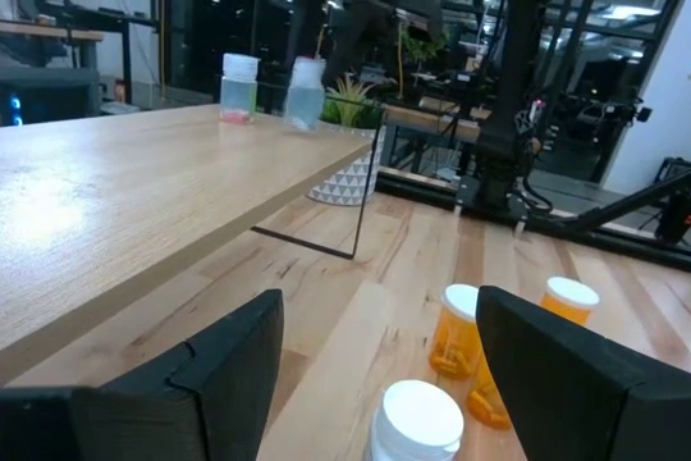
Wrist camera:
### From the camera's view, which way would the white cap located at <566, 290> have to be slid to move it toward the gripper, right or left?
left

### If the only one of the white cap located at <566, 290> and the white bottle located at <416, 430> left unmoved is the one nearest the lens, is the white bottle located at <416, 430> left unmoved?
yes

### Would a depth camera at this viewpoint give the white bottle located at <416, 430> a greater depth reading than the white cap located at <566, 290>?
no

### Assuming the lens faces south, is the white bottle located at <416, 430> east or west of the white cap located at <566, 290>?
east

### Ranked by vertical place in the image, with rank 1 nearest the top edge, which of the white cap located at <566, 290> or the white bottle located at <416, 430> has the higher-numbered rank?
the white bottle

